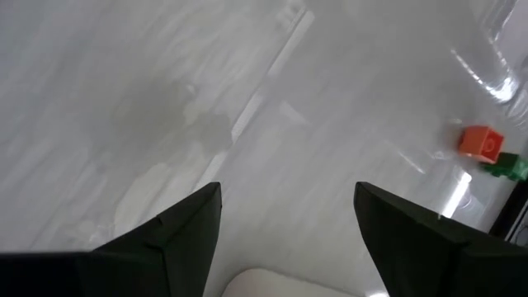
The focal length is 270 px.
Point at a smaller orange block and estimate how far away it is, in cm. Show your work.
Position in the image: (481, 141)
Opposite edges: (476, 158), (486, 126)
Span in pixels = √((486 − 476)² + (158 − 126)²) = 34 px
Physical span ≈ 3.5 cm
Depth = focal length × physical span / span in pixels = 270 × 3.5 / 34 = 27.8 cm
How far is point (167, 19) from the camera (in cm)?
17.1
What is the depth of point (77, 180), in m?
0.170
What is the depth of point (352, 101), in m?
0.236
